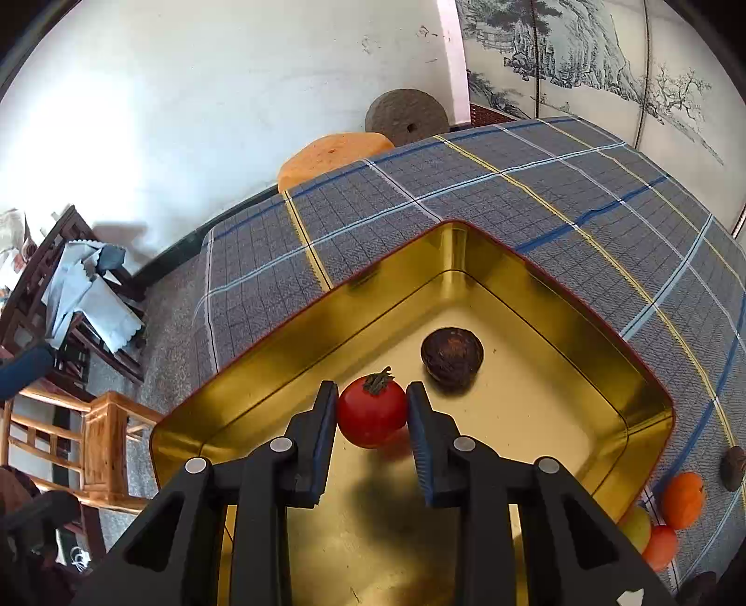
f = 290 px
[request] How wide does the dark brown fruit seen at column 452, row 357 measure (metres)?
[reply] around 0.034m
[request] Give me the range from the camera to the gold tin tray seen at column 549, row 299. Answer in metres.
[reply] around 0.131m
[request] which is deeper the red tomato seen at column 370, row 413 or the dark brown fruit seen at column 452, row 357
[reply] the dark brown fruit
